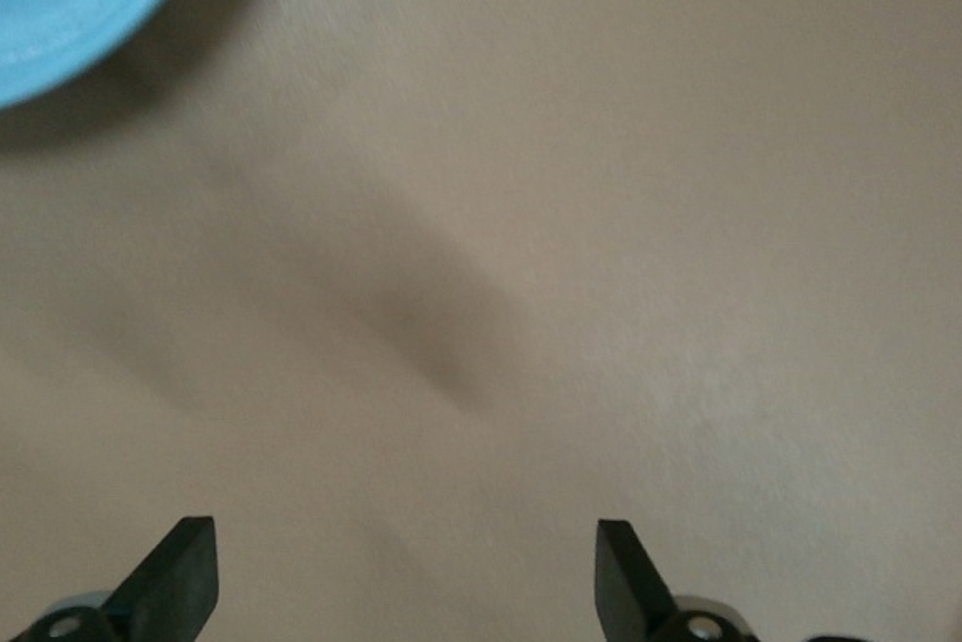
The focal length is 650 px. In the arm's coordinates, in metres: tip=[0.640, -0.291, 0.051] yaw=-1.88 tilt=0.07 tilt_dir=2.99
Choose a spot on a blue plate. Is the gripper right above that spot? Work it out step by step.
Blue plate: pixel (7, 27)
Where the gripper would land: (414, 470)
Gap right in the picture ~ -0.115 m
Gap up in the picture ~ 0.142 m
Picture right, in the arm's axes = (cos(yaw), sin(yaw)) = (cos(-1.88), sin(-1.88)) = (-0.304, -0.953)
Picture up, in the arm's axes = (-sin(yaw), cos(yaw)) = (0.953, -0.304)
Move = gap right * picture right + gap up * picture up = -0.115 * (-0.304, -0.953) + 0.142 * (0.953, -0.304) = (0.170, 0.066) m
Goal = tip + move = (0.640, -0.291) + (0.170, 0.066) = (0.810, -0.225) m
Length of the move = sqrt(0.170**2 + 0.066**2) = 0.182 m
Lined up (within 0.02 m)? 0.182 >= 0.02, so no
